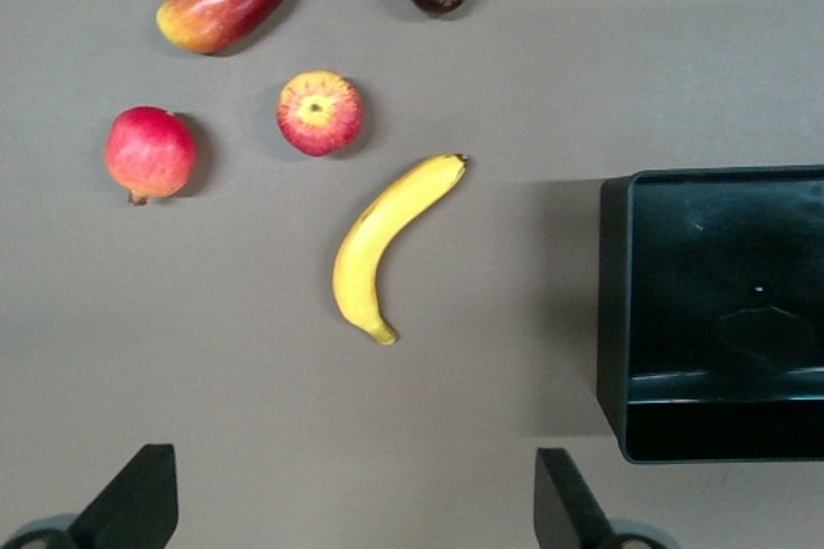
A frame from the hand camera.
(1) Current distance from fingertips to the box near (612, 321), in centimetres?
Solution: It's 41.3 centimeters.
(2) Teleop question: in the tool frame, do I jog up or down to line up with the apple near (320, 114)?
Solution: The gripper should go up.
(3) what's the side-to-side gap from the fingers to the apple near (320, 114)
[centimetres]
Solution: It's 5.1 centimeters left.
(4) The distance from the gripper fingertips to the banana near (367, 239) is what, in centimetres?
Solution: The banana near (367, 239) is 39.0 centimeters away.
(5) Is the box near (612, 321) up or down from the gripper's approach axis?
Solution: It's down in the gripper's frame.
